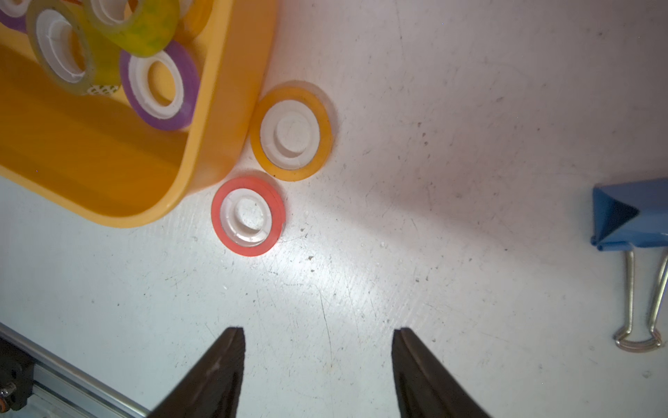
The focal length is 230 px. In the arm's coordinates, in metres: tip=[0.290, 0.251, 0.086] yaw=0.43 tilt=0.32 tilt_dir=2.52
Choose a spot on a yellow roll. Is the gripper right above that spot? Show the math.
Yellow roll: at (142, 33)
Where the gripper would land: (344, 264)
Error right in the image ≈ -0.114 m
Error up in the image ≈ 0.133 m
Image right, in the arm's axes = (cos(yaw), sin(yaw)) = (cos(0.43), sin(0.43)) = (0.909, 0.417)
Image up, in the arm's axes = (-sin(yaw), cos(yaw)) = (-0.417, 0.909)
Move = error right * image right + error up * image up = -0.114 * (0.909, 0.417) + 0.133 * (-0.417, 0.909) = (-0.159, 0.073) m
Target = tip + move = (0.290, 0.251) + (-0.159, 0.073) = (0.131, 0.324) m
Distance to move = sqrt((-0.159)^2 + 0.073^2) = 0.175 m
Lined up (within 0.02 m)? 0.175 >= 0.02, so no
